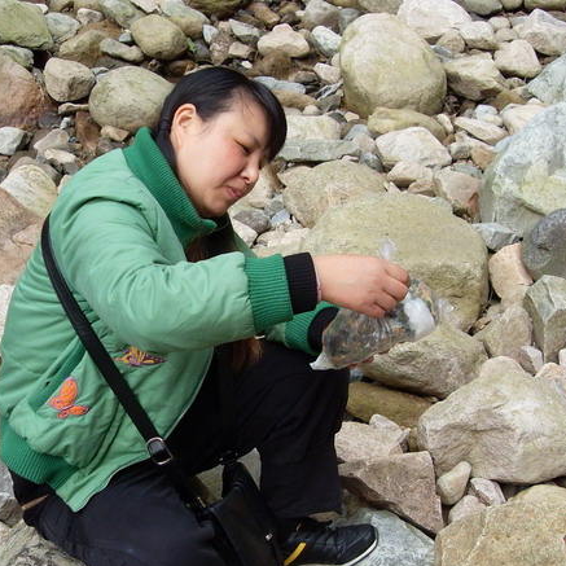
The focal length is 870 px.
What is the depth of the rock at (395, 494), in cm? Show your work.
Endpoints: (342, 485), (436, 485)
Physical size ≈ 28.8 cm
Apparent size = 436 − 342 = 94 px
Depth = focal length × physical size ÷ apparent size = 870 × 28.8 ÷ 94 = 266.6 cm
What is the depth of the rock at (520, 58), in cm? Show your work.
Endpoints: (493, 58), (538, 58)
Physical size ≈ 33.8 cm
Apparent size = 538 − 493 = 45 px
Depth = focal length × physical size ÷ apparent size = 870 × 33.8 ÷ 45 = 653.5 cm
